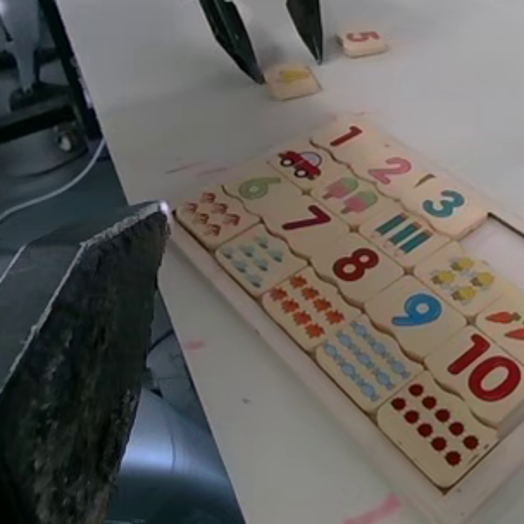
Looking at the ice-lolly picture tile and the puzzle board at pixel (449, 331), which would be longer if you measured them in real life?
the puzzle board
To bring the puzzle board at pixel (449, 331) over to the ice-lolly picture tile, does the robot need to move it down or up in the image?
down
